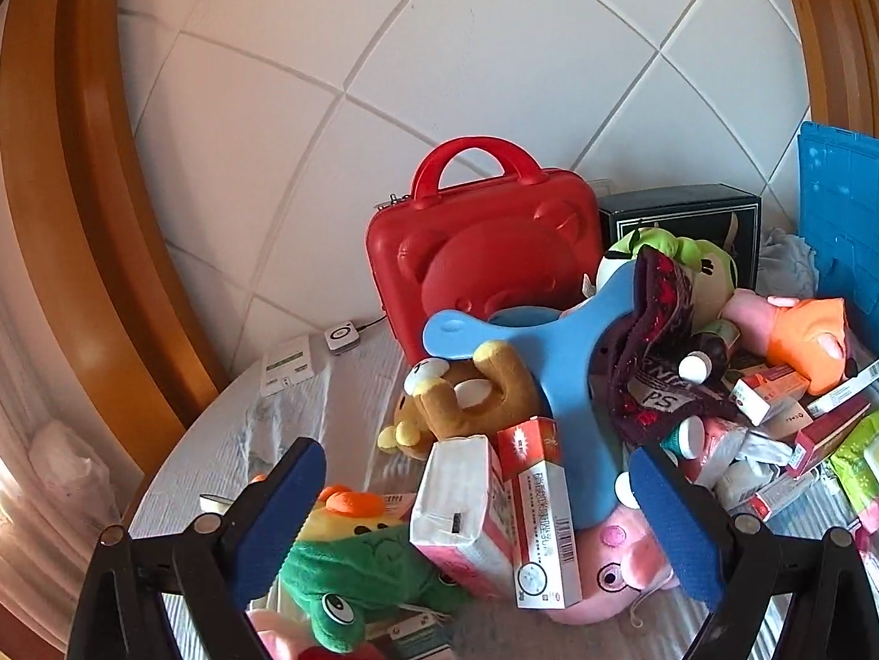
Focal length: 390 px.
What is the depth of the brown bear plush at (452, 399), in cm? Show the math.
Real span ≈ 12.4 cm
Opposite edges: (393, 419), (531, 375)
Span in the image = √((531 - 393)² + (419 - 375)²) = 145 px
Distance = focal length × real span / span in the image = 390 × 12.4 / 145 = 33.4 cm
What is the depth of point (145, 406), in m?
0.608
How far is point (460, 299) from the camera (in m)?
0.449
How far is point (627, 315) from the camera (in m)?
0.311
